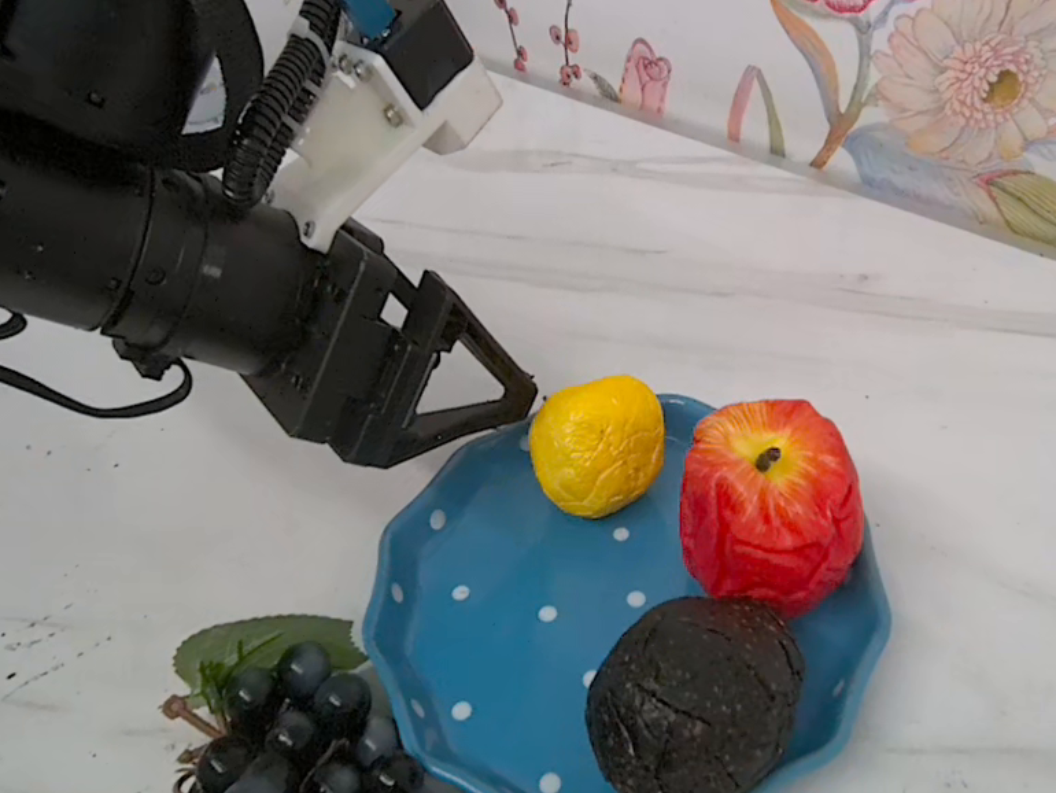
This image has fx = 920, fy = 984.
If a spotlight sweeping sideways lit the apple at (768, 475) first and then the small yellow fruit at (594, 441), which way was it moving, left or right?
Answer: left
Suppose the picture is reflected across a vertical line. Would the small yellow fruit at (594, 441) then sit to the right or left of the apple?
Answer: right
